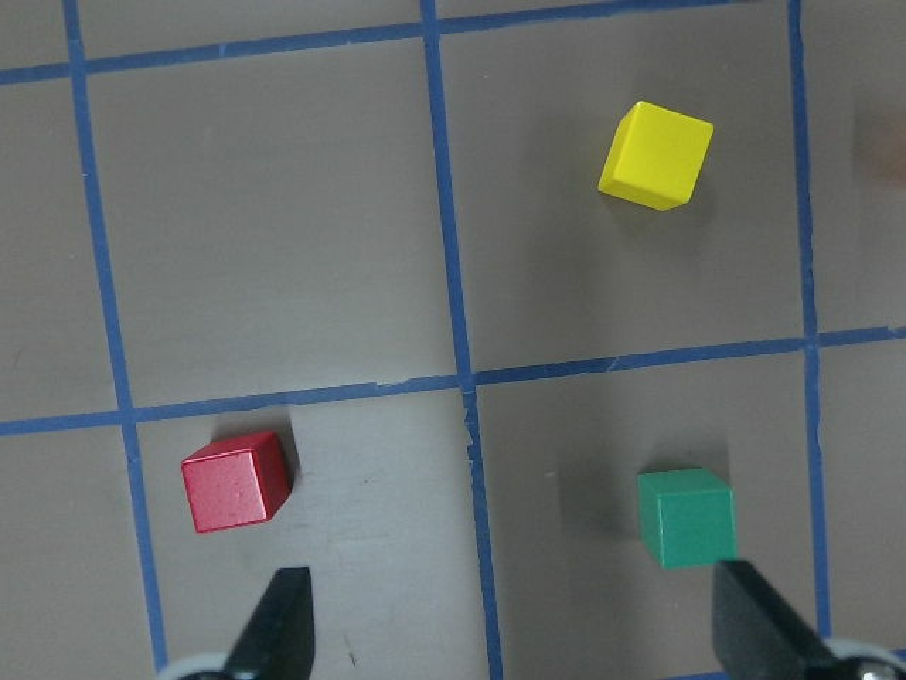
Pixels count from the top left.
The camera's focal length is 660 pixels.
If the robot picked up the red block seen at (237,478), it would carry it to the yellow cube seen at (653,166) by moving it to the right in the frame.
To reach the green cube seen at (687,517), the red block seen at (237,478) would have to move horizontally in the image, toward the right.
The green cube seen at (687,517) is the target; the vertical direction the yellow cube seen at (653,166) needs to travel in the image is down.
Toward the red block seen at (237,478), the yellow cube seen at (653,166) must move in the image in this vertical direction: down.
